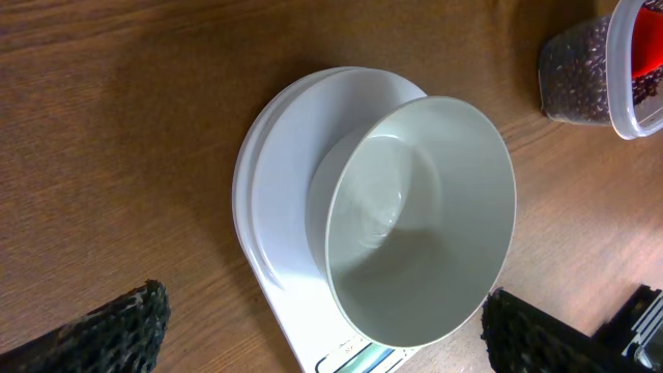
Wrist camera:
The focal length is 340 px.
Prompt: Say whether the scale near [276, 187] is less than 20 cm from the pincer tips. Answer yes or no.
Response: Yes.

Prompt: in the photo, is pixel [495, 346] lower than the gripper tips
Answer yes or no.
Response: Yes.

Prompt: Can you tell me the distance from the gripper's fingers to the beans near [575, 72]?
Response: Around 31.3 cm.

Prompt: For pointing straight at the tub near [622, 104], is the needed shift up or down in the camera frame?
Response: Up.

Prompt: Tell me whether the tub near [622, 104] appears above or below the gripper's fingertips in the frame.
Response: Above.

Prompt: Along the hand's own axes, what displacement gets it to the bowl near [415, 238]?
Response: Right 5.3 cm, then down 5.0 cm, then forward 10.5 cm.

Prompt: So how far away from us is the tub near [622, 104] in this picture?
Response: Around 26.0 cm.

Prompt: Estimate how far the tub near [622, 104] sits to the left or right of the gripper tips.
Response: Right 22.7 cm.

